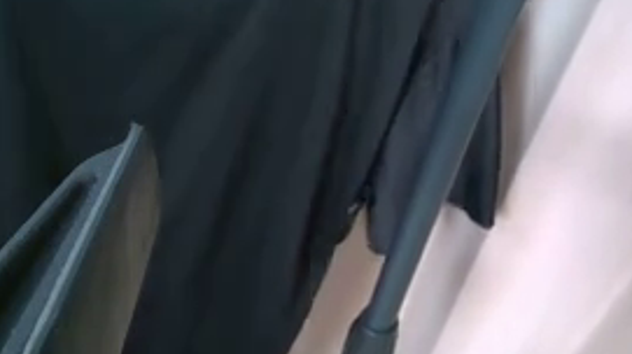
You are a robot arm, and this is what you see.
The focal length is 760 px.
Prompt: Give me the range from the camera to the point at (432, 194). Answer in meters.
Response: ~0.369 m.

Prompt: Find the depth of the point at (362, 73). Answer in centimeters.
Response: ~55.1 cm.

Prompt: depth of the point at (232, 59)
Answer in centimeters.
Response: ~52.3 cm.

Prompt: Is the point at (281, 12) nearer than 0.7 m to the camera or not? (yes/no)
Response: Yes.

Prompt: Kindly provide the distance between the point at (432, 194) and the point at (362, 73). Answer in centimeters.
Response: ~20.2 cm.

